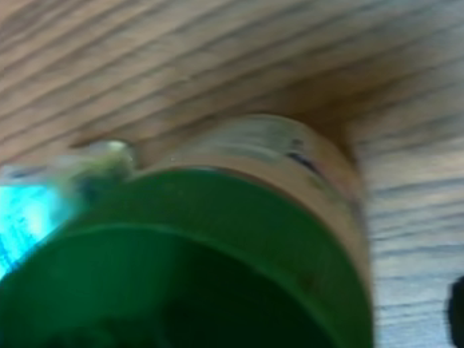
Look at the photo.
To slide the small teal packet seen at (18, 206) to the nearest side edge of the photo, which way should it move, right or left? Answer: Left.
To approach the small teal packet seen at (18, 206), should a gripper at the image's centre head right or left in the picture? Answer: Left.
